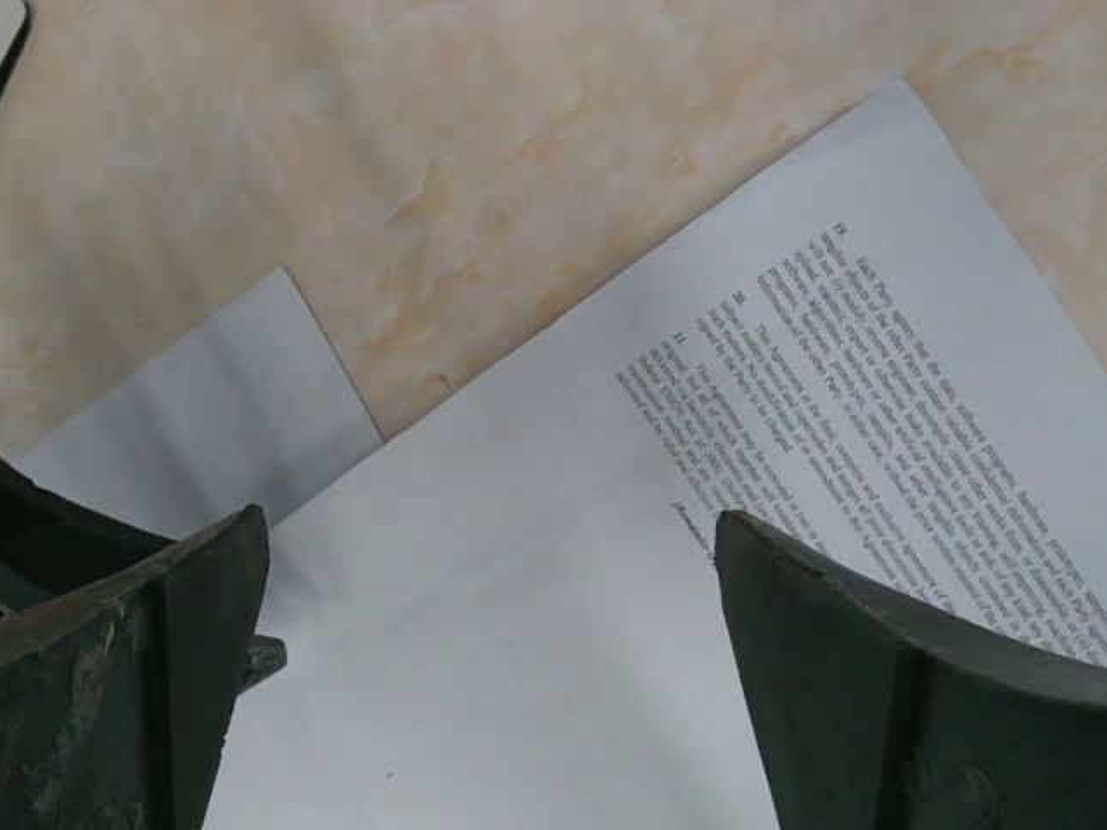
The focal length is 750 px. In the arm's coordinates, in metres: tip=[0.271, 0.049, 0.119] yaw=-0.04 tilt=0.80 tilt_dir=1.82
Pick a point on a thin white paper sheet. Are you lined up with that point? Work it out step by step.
Thin white paper sheet: at (236, 424)
Where the gripper would land if lowered vertically: (584, 447)
Error right in the image ~ -0.133 m
Error up in the image ~ 0.003 m
Image right, in the arm's axes = (cos(yaw), sin(yaw)) = (cos(-0.04), sin(-0.04)) = (0.999, -0.040)
Image up, in the arm's axes = (-sin(yaw), cos(yaw)) = (0.040, 0.999)
Move = error right * image right + error up * image up = -0.133 * (0.999, -0.040) + 0.003 * (0.040, 0.999) = (-0.133, 0.008) m
Goal = tip + move = (0.271, 0.049) + (-0.133, 0.008) = (0.138, 0.057) m
Length of the move = sqrt((-0.133)**2 + 0.008**2) = 0.133 m
Lined up (within 0.02 m)? 0.133 >= 0.02, so no
